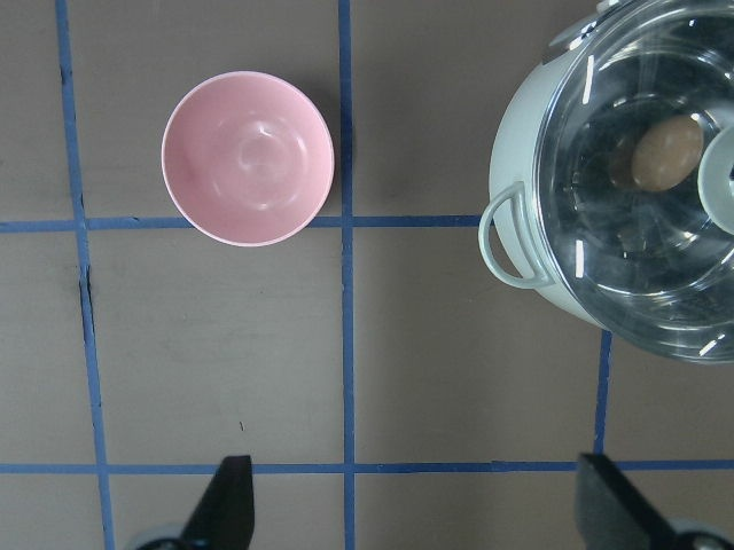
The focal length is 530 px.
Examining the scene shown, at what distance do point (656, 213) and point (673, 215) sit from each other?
1.3 centimetres

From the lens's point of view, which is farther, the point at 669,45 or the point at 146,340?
the point at 146,340

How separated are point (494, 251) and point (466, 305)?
5.6cm

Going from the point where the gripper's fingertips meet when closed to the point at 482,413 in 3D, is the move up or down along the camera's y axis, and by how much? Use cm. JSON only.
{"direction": "down", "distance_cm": 7.4}

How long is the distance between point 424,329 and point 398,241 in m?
0.09

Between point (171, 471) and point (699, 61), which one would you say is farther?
point (171, 471)

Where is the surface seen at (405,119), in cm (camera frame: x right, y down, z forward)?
(2.9, -13.5, 46.2)

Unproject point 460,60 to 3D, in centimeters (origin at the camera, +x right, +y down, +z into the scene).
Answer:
(7.6, -18.3, 45.4)

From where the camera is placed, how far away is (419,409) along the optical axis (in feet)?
1.66

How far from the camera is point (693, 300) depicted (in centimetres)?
40.2

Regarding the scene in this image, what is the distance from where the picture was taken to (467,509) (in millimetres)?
522

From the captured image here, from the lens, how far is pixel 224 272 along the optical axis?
1.590ft

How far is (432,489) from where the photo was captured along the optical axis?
51.8 centimetres

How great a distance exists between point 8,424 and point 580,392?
0.55m

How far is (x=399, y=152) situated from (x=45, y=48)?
318 millimetres

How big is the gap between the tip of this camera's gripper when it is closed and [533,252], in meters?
0.23

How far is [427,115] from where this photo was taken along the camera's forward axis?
0.46 meters

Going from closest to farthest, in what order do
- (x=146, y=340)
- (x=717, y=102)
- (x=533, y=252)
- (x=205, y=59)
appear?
(x=533, y=252)
(x=717, y=102)
(x=205, y=59)
(x=146, y=340)

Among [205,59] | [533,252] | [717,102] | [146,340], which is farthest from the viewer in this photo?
[146,340]

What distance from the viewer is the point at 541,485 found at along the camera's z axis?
51.7 cm

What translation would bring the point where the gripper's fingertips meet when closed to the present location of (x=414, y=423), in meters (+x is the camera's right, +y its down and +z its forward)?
(0.029, 0.085, 0.347)

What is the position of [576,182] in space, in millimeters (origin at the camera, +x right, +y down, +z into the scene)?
(165, -74, 427)

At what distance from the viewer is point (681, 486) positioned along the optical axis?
51.6cm

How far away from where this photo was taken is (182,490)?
0.52 m

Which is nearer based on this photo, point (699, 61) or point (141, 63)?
point (699, 61)

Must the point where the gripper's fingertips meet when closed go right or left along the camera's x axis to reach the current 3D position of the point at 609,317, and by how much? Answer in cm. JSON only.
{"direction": "right", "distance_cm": 15.0}

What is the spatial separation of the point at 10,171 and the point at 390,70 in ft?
1.14
